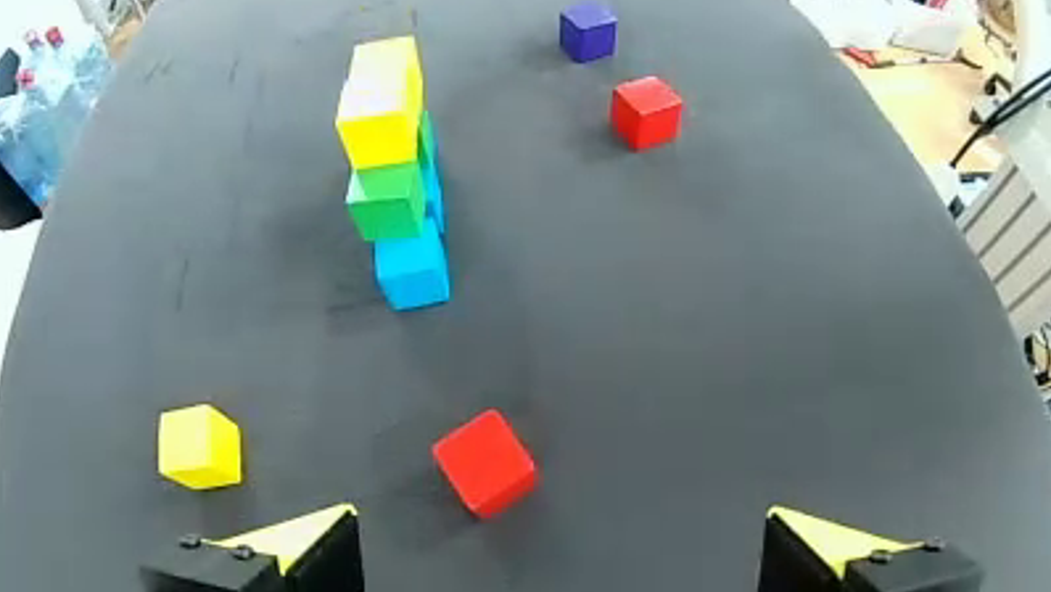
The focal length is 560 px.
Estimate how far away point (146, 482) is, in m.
0.220
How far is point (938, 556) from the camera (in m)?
0.068
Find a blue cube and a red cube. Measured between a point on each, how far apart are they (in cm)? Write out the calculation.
Blue cube: pixel (413, 276), depth ≈ 24.9 cm
Red cube: pixel (484, 461), depth ≈ 20.5 cm
Gap in the image plane ≈ 8.3 cm
Depth gap = 24.9 - 20.5 = 4.4 cm
Distance = √(gap in the image plane² + depth gap²) = √(8.3² + 4.4²) = 9.4 cm
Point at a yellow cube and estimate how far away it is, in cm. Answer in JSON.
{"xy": [196, 434], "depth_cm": 20.5}
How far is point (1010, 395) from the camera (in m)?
0.245
